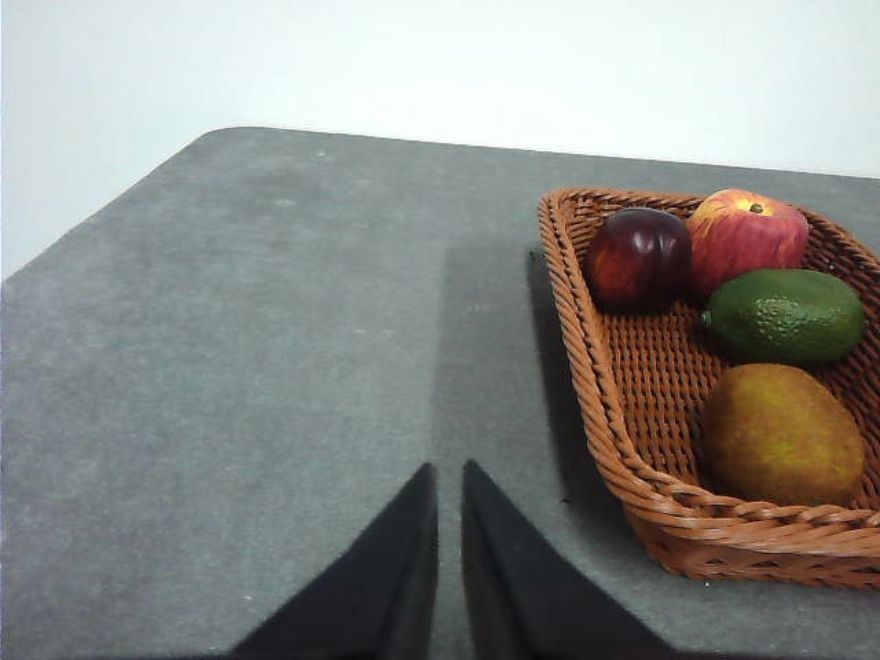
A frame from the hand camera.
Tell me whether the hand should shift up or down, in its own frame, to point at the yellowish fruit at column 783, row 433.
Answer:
down
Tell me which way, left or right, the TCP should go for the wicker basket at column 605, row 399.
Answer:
right
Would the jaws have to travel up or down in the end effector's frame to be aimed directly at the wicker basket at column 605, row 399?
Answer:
down
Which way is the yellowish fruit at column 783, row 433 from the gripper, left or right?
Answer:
right
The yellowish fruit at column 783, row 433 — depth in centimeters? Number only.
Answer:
24.8
